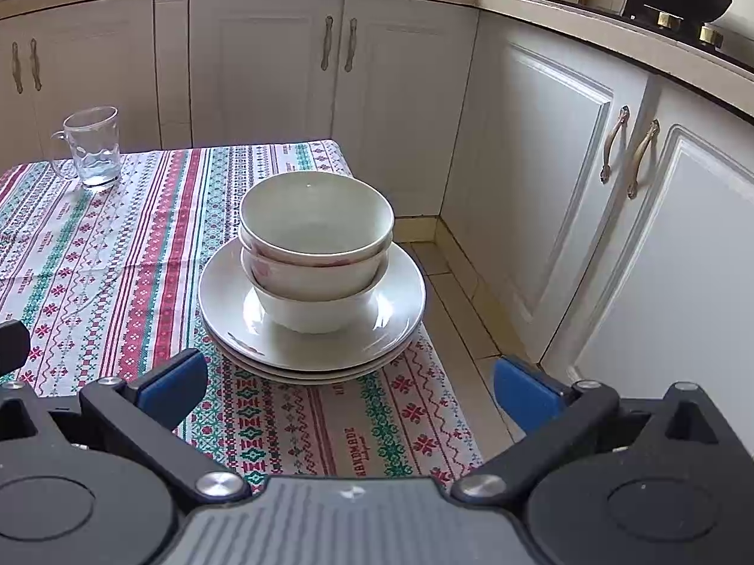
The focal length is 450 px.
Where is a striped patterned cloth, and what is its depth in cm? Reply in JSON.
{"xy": [99, 275], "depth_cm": 40.4}
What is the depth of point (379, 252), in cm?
29.7
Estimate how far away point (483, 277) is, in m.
1.197
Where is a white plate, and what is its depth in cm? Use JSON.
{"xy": [233, 313], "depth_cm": 34.3}
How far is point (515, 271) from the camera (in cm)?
102.6
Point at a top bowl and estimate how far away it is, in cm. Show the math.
Pixel: (302, 218)
Opposite edges: (241, 218), (393, 218)
Apparent span = 393 − 241 = 152 px
True span ≈ 10.8 cm
Distance from the camera = focal length × true span ÷ apparent span = 450 × 10.8 ÷ 152 = 32.0 cm
